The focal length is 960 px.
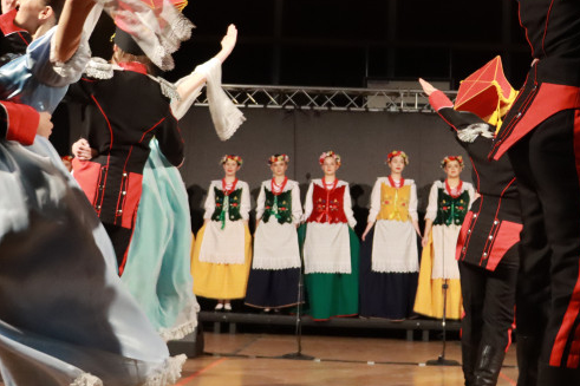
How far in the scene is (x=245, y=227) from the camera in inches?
351

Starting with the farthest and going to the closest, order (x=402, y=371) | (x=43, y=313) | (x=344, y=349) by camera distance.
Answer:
(x=344, y=349) → (x=402, y=371) → (x=43, y=313)

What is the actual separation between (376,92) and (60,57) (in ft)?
20.7

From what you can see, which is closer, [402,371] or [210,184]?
[402,371]

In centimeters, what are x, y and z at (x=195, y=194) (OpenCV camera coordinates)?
(-92, 1, 939)

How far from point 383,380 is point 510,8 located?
576cm

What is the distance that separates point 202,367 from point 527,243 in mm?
3772

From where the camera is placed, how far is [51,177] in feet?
9.34

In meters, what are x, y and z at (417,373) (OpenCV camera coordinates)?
(0.84, 1.18, 6.34)

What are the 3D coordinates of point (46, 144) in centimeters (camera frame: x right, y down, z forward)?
(-74, -15, 295)

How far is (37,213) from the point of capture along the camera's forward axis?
2.78m

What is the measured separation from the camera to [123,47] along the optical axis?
13.7 feet

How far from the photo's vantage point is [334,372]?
6.19 m

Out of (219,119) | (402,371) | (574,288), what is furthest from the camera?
(402,371)

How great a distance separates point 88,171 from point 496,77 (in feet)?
6.31

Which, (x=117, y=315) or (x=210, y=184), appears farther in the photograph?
(x=210, y=184)

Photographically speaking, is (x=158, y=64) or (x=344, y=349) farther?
(x=344, y=349)

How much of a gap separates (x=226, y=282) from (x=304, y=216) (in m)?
0.94

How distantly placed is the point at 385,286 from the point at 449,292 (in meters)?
0.62

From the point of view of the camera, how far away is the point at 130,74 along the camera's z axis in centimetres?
412

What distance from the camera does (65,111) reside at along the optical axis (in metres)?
8.91

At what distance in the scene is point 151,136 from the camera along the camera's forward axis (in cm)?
421

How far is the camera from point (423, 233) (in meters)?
9.10
